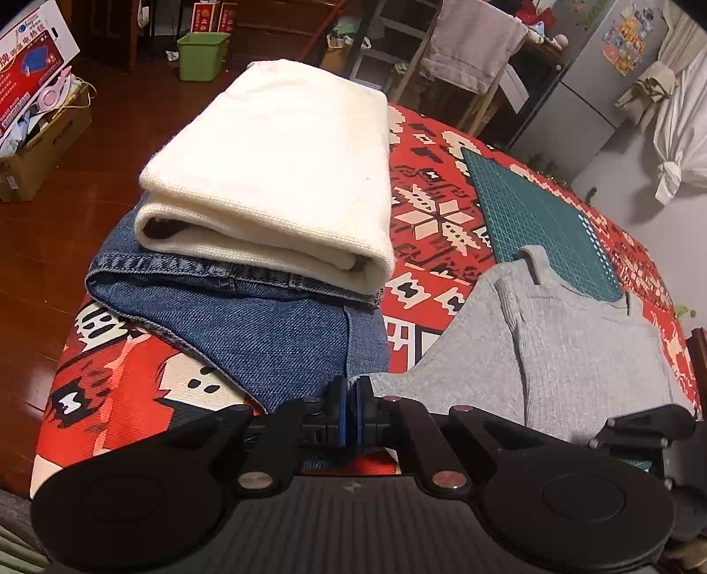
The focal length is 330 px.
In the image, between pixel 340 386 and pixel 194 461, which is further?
pixel 340 386

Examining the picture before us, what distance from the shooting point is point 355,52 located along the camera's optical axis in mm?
1140

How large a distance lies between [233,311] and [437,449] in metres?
0.134

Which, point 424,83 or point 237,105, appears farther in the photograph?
point 424,83

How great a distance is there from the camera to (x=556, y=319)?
27.1 centimetres

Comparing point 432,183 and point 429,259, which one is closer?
point 429,259

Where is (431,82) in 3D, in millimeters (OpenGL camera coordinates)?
(388, 1122, -1329)

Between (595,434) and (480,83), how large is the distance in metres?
1.165

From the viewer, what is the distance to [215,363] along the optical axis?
15.4cm

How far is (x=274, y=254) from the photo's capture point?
163mm

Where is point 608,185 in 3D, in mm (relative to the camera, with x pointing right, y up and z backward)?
(1417, 675, -1323)

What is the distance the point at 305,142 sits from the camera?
0.568 feet

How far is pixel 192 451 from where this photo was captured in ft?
0.210

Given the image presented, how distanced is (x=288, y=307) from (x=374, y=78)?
5.987ft

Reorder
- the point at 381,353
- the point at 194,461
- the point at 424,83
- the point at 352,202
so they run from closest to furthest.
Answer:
the point at 194,461 → the point at 352,202 → the point at 381,353 → the point at 424,83

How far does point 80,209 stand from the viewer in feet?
2.294

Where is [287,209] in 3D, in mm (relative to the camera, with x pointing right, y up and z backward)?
(-30, 45, -146)

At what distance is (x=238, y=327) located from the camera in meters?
0.164

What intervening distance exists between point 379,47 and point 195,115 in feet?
3.288

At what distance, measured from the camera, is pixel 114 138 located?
0.862 m

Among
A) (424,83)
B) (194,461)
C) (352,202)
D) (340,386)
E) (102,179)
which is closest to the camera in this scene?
(194,461)

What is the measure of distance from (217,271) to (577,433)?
0.978 feet

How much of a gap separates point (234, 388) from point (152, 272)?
0.259 feet
